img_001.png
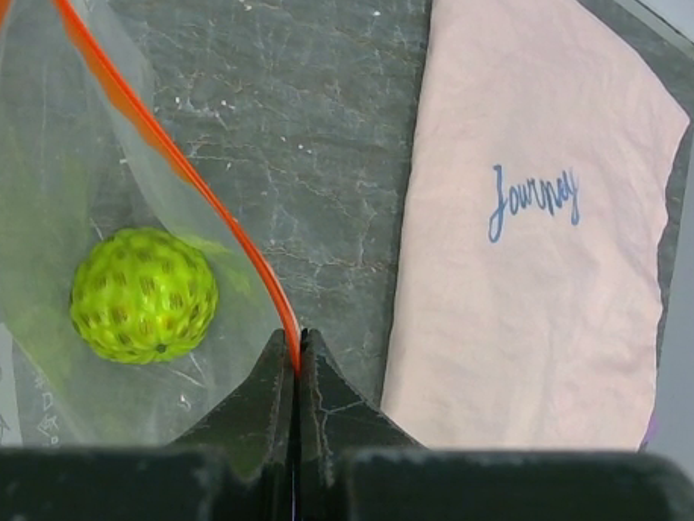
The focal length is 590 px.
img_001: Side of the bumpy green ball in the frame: left.
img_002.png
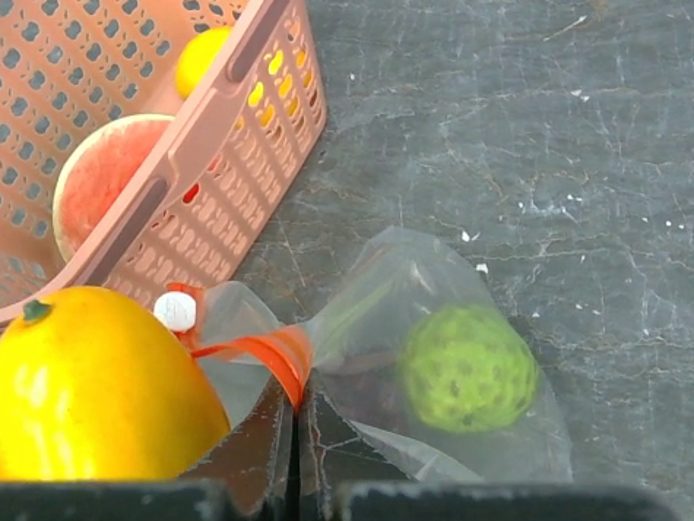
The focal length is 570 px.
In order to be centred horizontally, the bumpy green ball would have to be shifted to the left.
